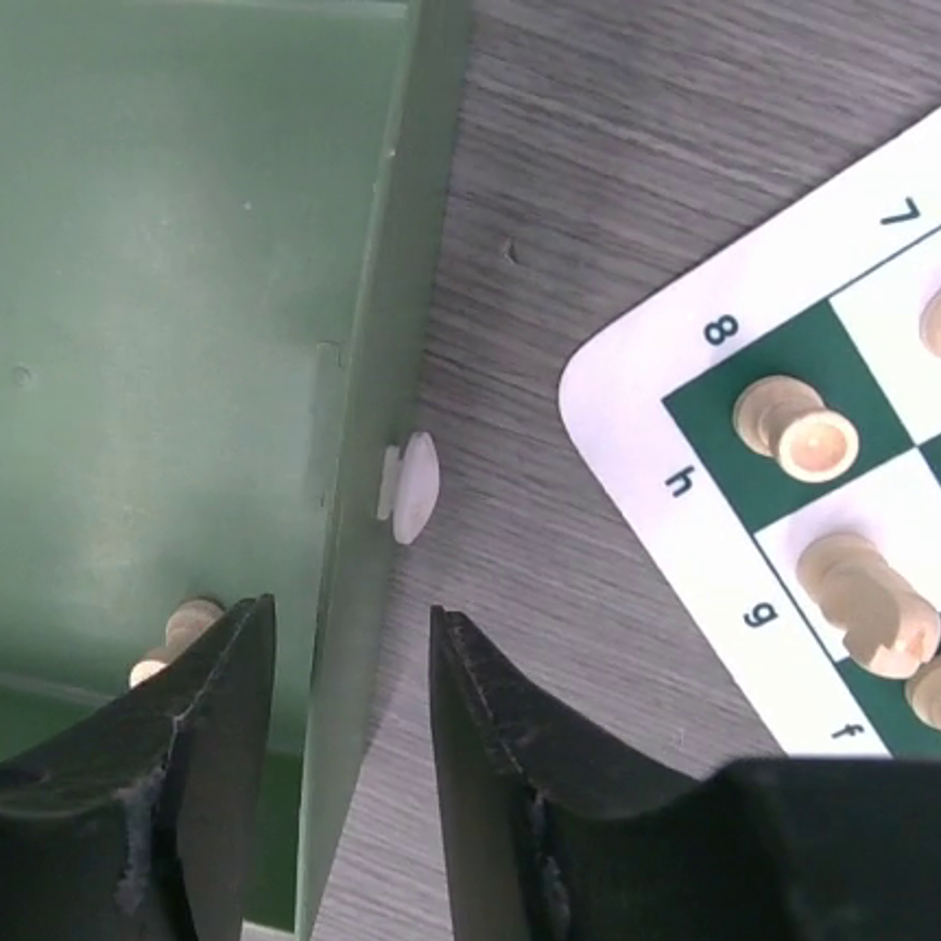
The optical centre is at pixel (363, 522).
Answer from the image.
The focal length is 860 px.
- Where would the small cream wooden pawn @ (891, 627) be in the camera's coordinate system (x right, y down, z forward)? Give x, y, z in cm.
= 9.5, 1.9, 15.3
